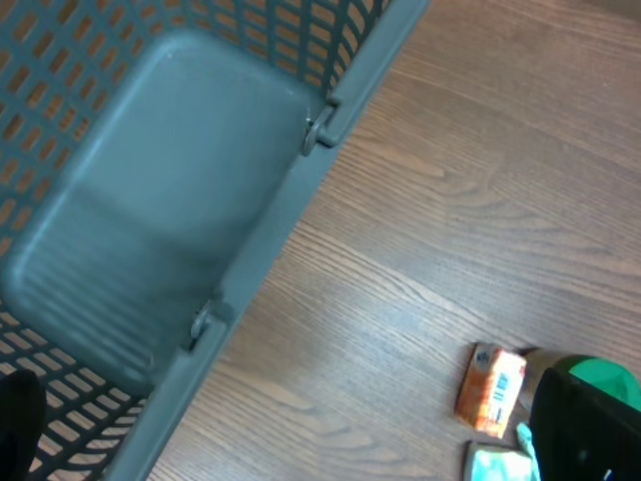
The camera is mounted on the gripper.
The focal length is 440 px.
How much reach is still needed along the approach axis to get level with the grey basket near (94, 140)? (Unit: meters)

Roughly 0.393 meters.

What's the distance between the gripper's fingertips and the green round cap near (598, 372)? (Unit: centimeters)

Roughly 37.3 centimeters.

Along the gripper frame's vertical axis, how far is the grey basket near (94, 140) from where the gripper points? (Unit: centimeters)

3.5 centimeters down.

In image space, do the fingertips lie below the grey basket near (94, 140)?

Yes.

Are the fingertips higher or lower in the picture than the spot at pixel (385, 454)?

Higher.

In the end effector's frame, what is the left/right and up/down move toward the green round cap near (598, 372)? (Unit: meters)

0.263 meters to the right, 0.176 meters down.

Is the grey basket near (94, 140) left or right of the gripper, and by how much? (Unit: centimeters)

19.5 centimeters to the left.

